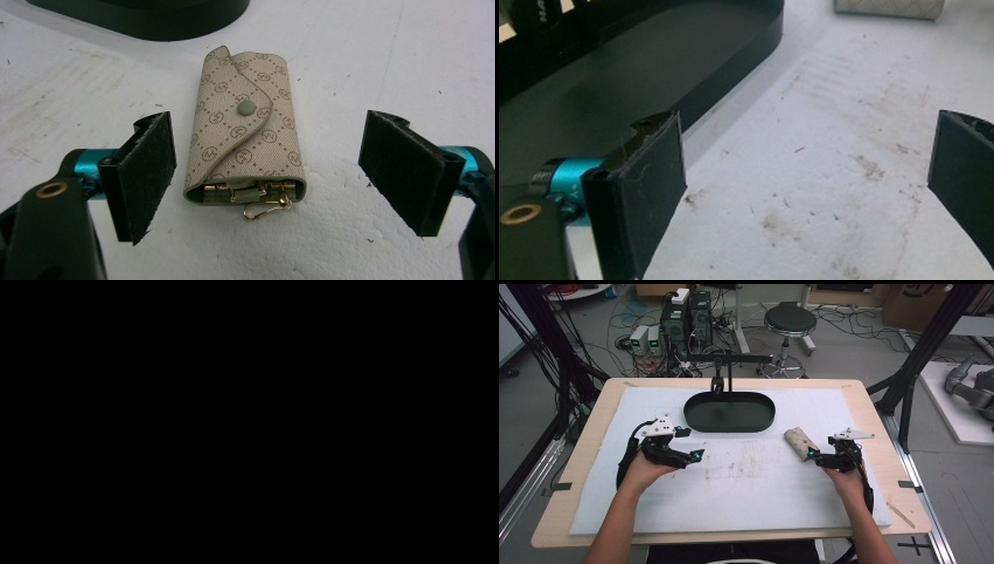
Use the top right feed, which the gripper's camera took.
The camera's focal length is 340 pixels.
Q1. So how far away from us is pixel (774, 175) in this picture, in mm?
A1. Roughly 219mm.

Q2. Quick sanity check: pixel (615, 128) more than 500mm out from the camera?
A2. no

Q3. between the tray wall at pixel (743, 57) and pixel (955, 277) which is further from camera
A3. Farther: the tray wall at pixel (743, 57)

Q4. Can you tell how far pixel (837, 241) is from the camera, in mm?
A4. The depth is 188mm.

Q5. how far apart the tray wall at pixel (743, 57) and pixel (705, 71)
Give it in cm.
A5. Estimated: 4cm.

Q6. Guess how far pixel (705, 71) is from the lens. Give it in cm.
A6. I'd say 29cm.

